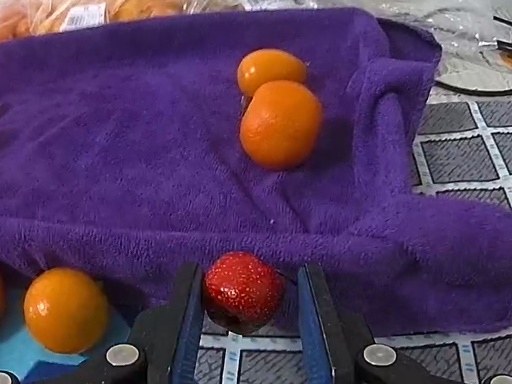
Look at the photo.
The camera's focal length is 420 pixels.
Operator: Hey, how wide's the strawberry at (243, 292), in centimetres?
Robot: Approximately 2.2 centimetres.
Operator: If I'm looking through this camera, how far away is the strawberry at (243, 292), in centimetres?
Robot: Approximately 10.5 centimetres.
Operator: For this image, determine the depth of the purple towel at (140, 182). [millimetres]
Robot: Approximately 211 millimetres.
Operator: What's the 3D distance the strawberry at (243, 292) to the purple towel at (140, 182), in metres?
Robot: Approximately 0.122 metres.
